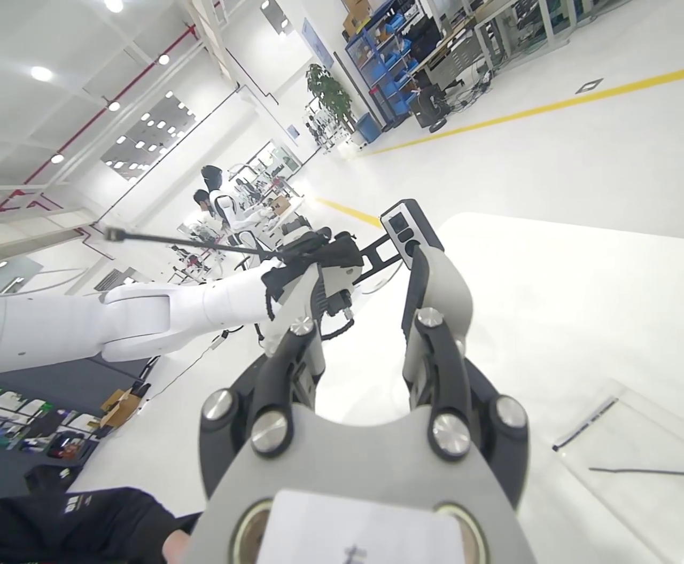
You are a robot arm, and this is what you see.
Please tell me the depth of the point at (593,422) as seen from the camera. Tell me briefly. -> Close to 25 centimeters.
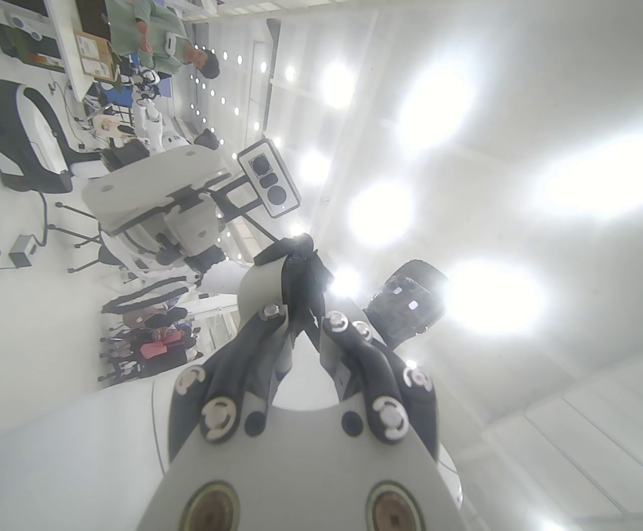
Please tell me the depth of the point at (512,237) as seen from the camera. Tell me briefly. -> Close to 224 centimeters.
